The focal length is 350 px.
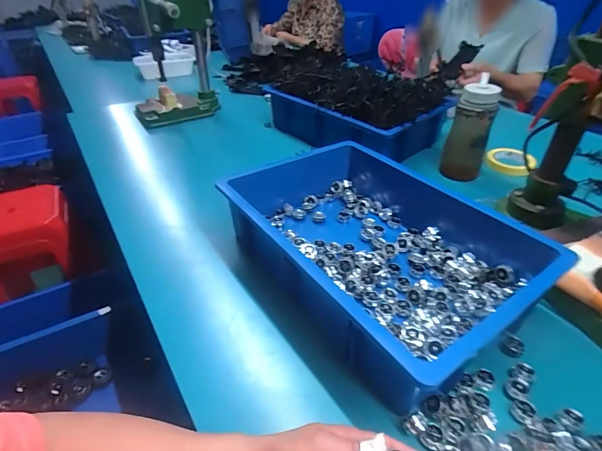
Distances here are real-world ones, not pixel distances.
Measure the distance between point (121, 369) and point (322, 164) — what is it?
1.968 feet

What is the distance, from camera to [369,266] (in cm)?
54.0

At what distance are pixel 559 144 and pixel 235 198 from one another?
1.775 ft

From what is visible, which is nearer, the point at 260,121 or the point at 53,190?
the point at 260,121

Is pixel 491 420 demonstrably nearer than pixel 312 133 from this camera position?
Yes

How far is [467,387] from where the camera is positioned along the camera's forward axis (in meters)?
0.411

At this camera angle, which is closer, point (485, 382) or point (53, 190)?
point (485, 382)

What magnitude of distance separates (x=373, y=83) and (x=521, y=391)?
2.373 feet

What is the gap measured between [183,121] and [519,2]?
5.038 ft

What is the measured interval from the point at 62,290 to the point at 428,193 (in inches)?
49.63

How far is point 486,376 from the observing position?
42.5 cm

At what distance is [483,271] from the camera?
542 millimetres

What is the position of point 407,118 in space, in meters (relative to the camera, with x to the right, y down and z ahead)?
(0.260, -0.262, 0.860)

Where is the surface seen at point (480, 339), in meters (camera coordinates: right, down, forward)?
(0.177, 0.112, 0.346)

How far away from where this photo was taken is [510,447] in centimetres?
35.2

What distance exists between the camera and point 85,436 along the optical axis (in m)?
0.306

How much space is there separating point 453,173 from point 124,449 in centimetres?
84.8

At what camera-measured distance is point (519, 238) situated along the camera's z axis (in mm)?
508

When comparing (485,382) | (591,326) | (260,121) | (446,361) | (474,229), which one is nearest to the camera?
(446,361)

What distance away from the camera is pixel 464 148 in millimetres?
883

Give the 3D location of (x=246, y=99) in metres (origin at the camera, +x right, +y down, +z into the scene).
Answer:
(-0.229, -0.537, 1.490)

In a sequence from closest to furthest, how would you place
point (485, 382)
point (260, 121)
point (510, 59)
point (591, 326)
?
point (485, 382)
point (591, 326)
point (260, 121)
point (510, 59)

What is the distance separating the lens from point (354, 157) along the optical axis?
73.3 cm
